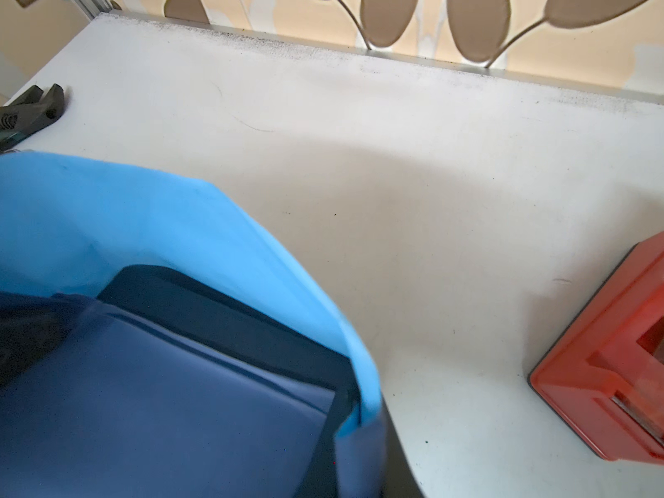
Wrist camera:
> Distance from camera to point [420, 337]: does it exceed 10 inches? Write 1 for yes and 0 for no.
0
> Checking: how far is point [325, 206] from my camera right now, in inches?
about 11.2 inches
> What depth does the camera see point [570, 301] at, in inches?
about 8.1 inches
